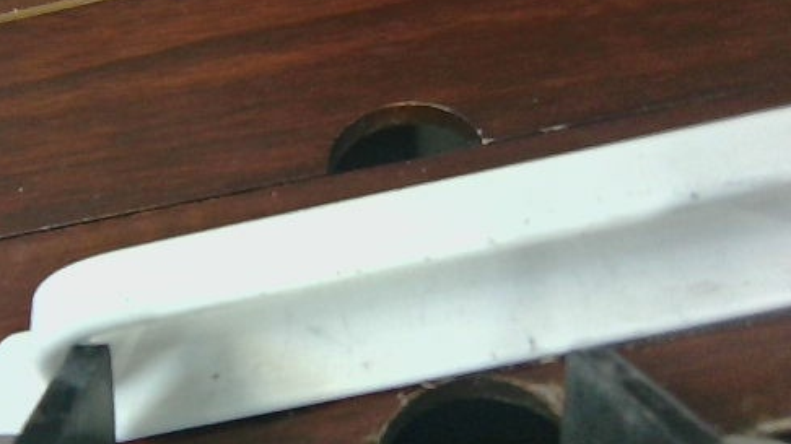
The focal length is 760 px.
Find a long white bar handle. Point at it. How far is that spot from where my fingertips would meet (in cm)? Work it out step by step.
Where the fingertips would meet: at (339, 343), depth: about 15.9 cm
Long white bar handle: at (404, 293), depth: about 14.1 cm
Forward = object depth - fingertip depth = 14.1 - 15.9 = -1.8 cm
Right of the fingertips: about 1.1 cm
Down from the fingertips: about -1.4 cm
Straight-line distance = sqrt(forward^2 + right^2 + down^2) = sqrt((-1.8)^2 + 1.1^2 + (-1.4)^2) = 2.5 cm
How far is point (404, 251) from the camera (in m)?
0.143
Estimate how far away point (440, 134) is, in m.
0.202
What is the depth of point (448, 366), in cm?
14.5
